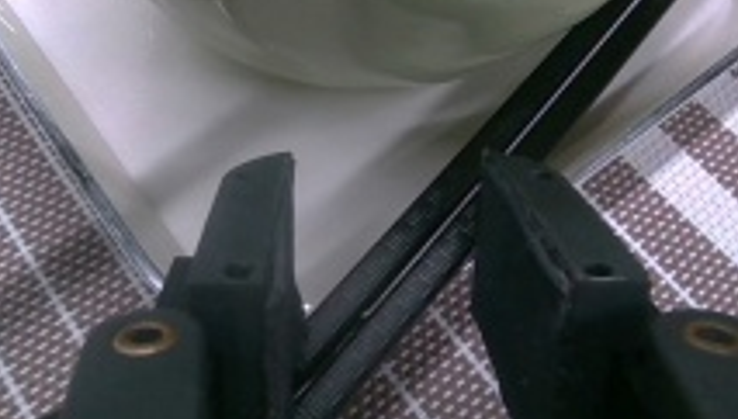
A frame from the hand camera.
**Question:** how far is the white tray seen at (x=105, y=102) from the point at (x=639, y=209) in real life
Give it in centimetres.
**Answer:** About 10.4 cm, straight-line.

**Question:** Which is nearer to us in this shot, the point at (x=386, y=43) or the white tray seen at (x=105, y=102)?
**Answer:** It's the point at (x=386, y=43).

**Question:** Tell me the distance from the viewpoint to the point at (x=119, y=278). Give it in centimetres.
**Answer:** 13.0 cm or so.

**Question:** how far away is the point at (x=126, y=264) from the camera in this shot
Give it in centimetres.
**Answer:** The depth is 13.1 cm.

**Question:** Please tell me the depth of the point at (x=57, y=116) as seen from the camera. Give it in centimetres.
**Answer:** Somewhere near 14.1 cm.

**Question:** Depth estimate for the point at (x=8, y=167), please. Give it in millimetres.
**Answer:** 136 mm or so.

